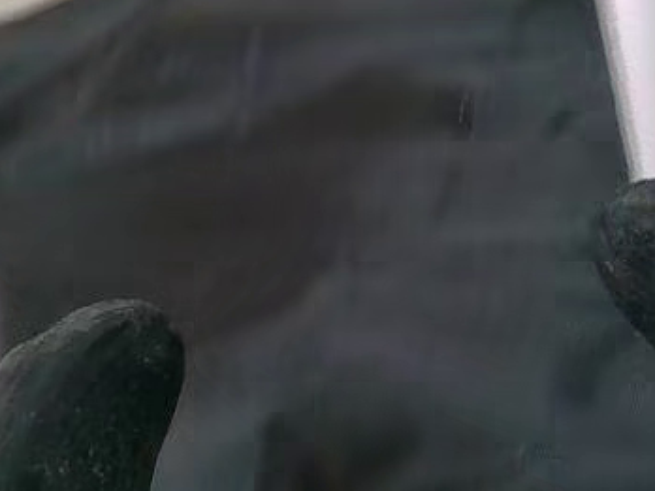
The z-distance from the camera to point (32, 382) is 2.9 inches.
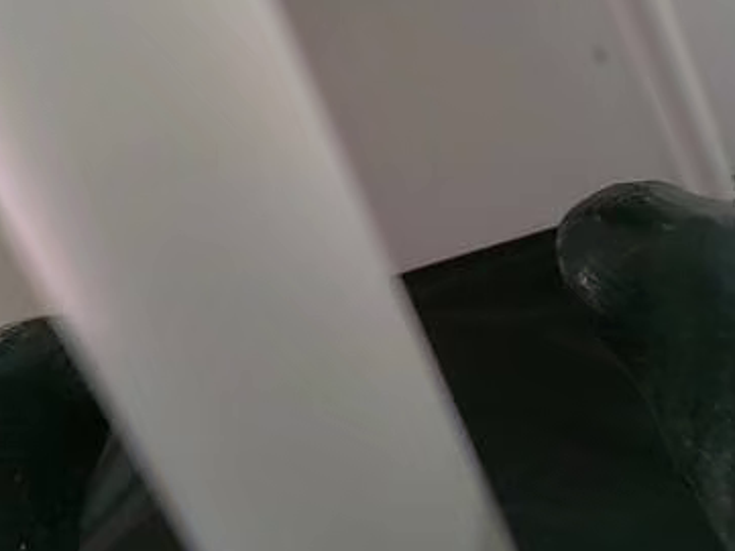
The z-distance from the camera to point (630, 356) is 3.5 inches.
